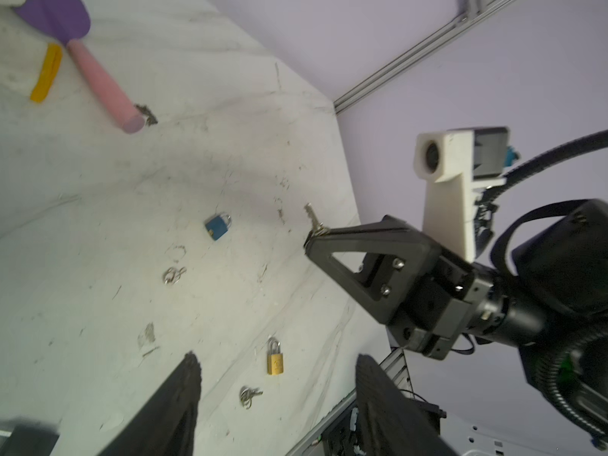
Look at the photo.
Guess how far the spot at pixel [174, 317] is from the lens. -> 27.6 cm
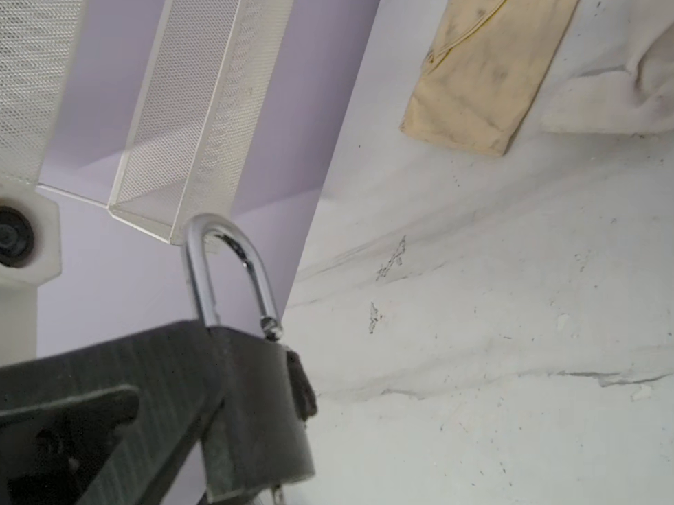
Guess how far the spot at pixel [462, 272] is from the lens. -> 36.8 cm
